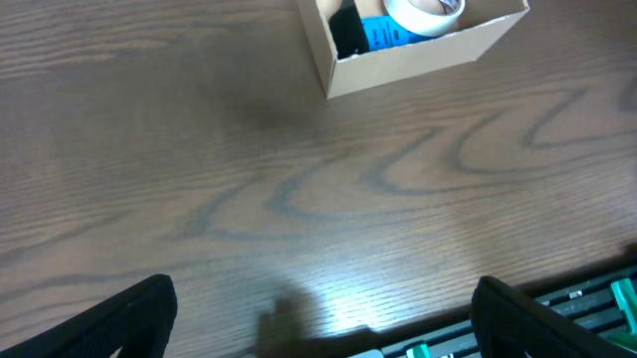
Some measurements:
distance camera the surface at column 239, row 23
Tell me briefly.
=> Roughly 380 mm.
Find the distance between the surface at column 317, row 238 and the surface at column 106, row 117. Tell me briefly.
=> Approximately 271 mm.
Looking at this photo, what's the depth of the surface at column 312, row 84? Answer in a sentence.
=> Its depth is about 374 mm.
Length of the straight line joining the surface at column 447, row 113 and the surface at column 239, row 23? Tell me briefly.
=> approx 267 mm
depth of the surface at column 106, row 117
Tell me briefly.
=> Roughly 358 mm.
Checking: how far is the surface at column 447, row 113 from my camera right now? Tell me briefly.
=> Close to 377 mm.
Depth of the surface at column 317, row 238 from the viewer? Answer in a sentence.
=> I'd say 352 mm.
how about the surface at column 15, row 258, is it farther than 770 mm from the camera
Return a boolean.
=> False
